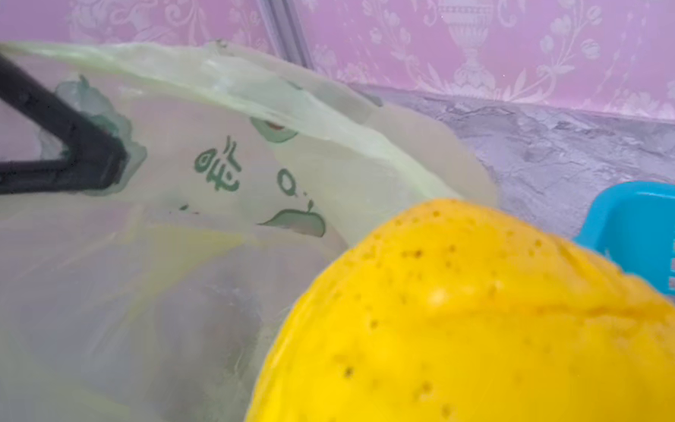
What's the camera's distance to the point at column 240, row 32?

Roughly 0.816 m

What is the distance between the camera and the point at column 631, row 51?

Roughly 0.524 m

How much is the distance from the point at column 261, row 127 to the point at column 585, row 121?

Roughly 0.477 m

